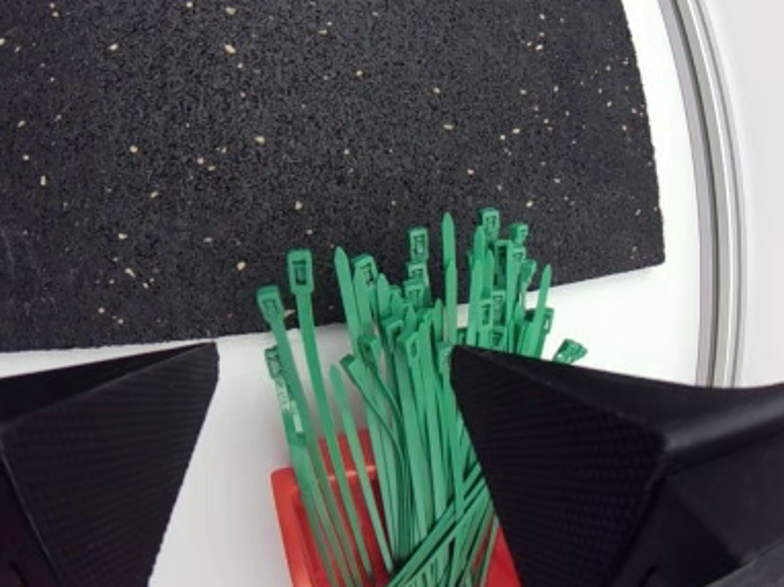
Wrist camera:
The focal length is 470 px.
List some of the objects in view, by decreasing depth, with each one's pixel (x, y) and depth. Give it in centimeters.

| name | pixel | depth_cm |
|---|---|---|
| green cable tie | [415, 446] | 20.5 |
| green cable tie | [417, 239] | 19.6 |
| green cable tie | [514, 259] | 19.2 |
| green cable tie | [415, 290] | 19.0 |
| green cable tie | [341, 265] | 17.6 |

